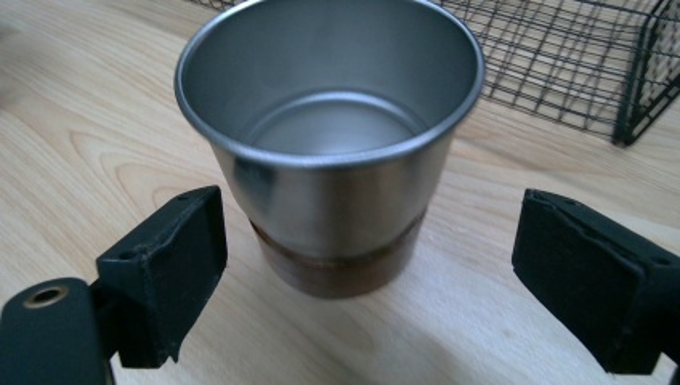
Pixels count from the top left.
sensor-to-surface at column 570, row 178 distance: 6.6 inches
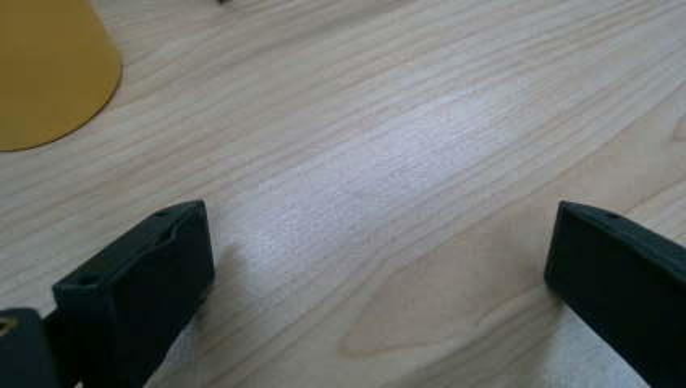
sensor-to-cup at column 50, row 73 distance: 4.0 inches
